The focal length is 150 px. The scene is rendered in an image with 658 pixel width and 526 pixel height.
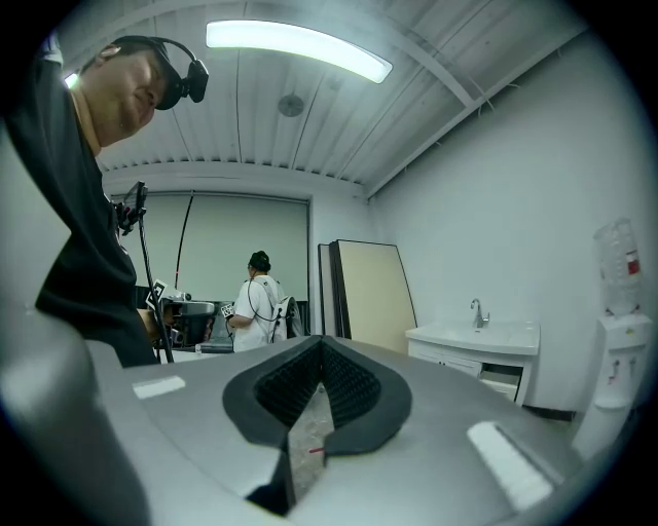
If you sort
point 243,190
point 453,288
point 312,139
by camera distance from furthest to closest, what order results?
point 243,190 > point 312,139 > point 453,288

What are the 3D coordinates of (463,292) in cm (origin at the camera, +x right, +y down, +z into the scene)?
(134.1, 31.6, 121.8)

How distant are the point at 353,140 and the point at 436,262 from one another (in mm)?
1773

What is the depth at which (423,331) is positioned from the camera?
1.21 m

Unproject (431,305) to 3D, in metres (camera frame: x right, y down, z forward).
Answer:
(1.194, 0.520, 1.538)

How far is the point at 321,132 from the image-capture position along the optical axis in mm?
1507

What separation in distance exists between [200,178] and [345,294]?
8.054ft

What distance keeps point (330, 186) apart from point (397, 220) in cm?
116.8

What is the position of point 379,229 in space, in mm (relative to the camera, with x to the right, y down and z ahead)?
(869, -499, 2428)

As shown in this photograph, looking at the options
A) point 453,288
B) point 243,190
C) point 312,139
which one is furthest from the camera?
point 243,190

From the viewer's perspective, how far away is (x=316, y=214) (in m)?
2.20

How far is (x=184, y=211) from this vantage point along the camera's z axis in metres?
1.71

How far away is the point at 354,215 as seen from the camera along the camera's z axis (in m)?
2.45

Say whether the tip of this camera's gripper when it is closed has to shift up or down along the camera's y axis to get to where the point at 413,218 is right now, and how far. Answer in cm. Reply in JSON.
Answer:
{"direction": "up", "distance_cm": 59.9}

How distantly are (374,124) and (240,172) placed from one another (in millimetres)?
1850

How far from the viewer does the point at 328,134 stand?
1552 millimetres

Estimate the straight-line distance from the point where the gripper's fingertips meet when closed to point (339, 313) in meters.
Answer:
1.70

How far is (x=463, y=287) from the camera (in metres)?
1.22

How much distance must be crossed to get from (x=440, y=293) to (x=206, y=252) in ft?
9.47

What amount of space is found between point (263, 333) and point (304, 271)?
1.15m

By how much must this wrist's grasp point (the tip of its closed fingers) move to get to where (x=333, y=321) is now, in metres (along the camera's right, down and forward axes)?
(0.093, 0.682, 1.688)

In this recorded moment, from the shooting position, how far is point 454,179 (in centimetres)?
127.2

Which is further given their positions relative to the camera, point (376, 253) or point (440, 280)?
point (376, 253)

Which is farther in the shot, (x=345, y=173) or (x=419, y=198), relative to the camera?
(x=345, y=173)

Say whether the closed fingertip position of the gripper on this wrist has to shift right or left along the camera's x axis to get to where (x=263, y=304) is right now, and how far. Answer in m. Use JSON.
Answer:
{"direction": "left", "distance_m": 0.520}

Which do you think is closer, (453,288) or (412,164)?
(453,288)

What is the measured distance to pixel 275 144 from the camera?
162.5 centimetres
